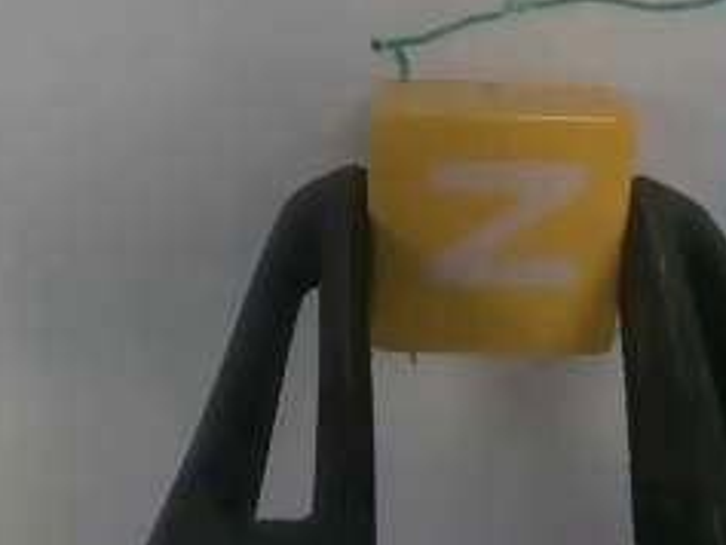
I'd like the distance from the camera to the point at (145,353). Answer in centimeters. Roughly 14.7 cm from the viewpoint.
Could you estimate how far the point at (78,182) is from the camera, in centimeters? It's about 13.5 cm away.
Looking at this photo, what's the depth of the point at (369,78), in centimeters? The depth is 12.9 cm.
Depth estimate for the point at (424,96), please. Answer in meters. Maybe 0.114 m.
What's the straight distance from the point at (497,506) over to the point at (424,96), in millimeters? About 76 mm, straight-line.
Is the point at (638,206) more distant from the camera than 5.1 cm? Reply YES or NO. YES
